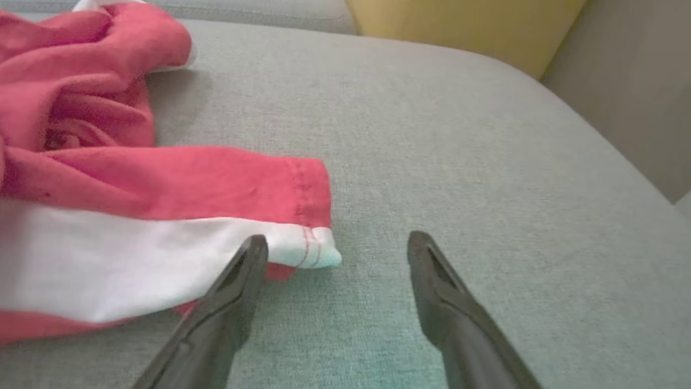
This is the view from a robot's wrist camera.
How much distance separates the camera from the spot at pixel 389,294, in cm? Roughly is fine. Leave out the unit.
16
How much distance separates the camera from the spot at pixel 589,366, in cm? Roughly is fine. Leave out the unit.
15
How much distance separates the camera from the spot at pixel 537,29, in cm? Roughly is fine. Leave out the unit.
56
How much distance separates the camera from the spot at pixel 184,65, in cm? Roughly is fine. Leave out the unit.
24
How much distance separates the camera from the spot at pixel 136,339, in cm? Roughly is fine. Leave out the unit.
12
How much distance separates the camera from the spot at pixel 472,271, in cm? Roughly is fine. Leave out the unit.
18
